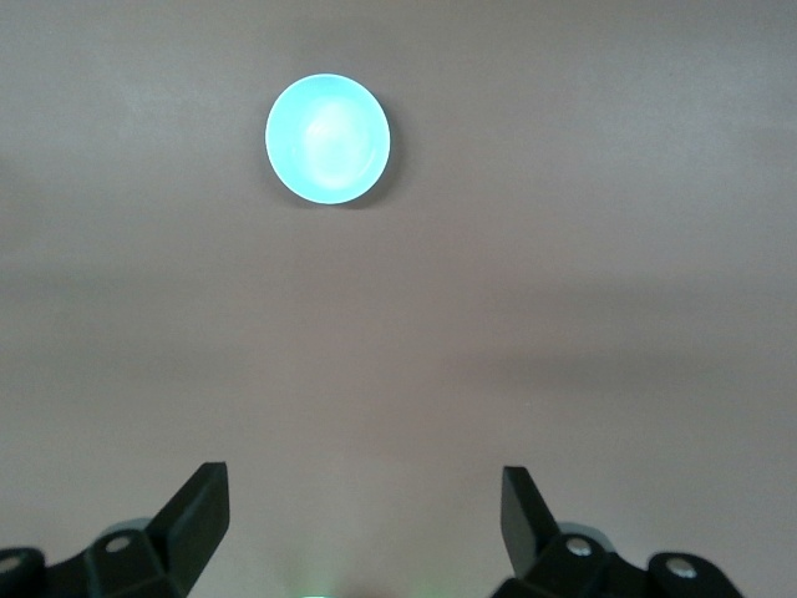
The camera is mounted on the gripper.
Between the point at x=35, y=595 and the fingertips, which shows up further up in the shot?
the fingertips

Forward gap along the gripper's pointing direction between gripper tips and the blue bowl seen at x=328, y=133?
34.8 cm

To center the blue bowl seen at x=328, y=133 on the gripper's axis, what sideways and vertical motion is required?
left: 6.0 cm / up: 19.0 cm

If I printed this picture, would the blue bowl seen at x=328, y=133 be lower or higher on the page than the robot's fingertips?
higher

